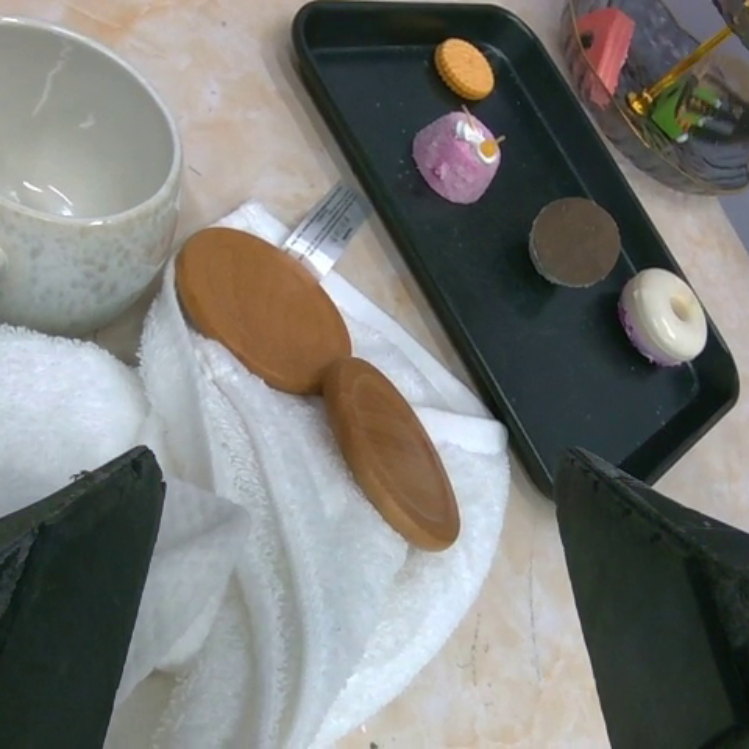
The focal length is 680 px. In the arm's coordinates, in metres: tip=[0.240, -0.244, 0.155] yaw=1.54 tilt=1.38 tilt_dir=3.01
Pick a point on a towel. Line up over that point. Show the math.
Towel: at (276, 531)
Going straight down, the gripper lands at: (256, 523)
Gap right in the picture ≈ 0.007 m
Gap up in the picture ≈ -0.001 m
Picture right, in the arm's axes = (cos(yaw), sin(yaw)) = (cos(1.54), sin(1.54)) = (0.031, 1.000)
Picture up, in the arm's axes = (-sin(yaw), cos(yaw)) = (-1.000, 0.031)
Move = gap right × picture right + gap up × picture up = 0.007 × (0.031, 1.000) + (-0.001) × (-1.000, 0.031) = (0.001, 0.007) m
Goal = tip + move = (0.240, -0.244) + (0.001, 0.007) = (0.241, -0.237) m
Length of the move = √(0.001² + 0.007²) = 0.007 m
Already lined up (within 0.02 m)? 0.007 < 0.02, so yes
